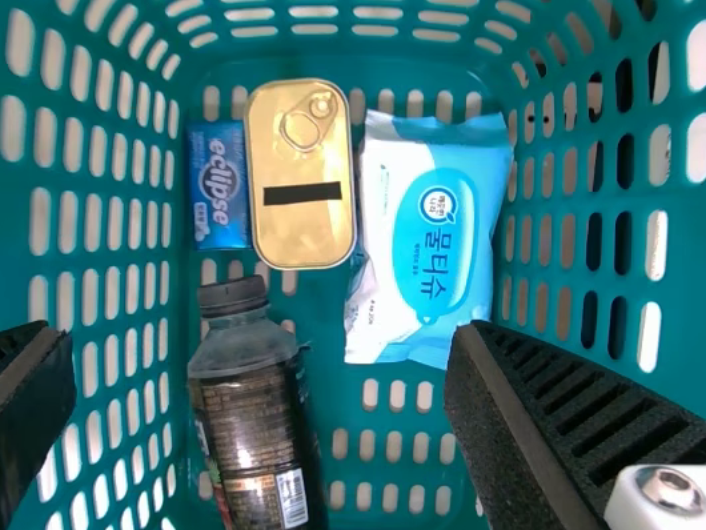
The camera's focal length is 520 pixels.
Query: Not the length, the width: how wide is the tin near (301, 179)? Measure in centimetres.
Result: I'd say 5.7 centimetres.
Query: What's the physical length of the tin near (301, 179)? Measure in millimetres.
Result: Best guess, 101 millimetres.
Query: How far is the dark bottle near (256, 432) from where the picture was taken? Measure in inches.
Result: About 11.1 inches from the camera.
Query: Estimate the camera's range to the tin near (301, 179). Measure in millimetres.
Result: The camera is 284 millimetres from the tin near (301, 179).
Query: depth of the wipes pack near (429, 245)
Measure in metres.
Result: The depth is 0.280 metres.
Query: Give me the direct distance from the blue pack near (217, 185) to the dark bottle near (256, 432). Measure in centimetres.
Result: Roughly 14.5 centimetres in a straight line.
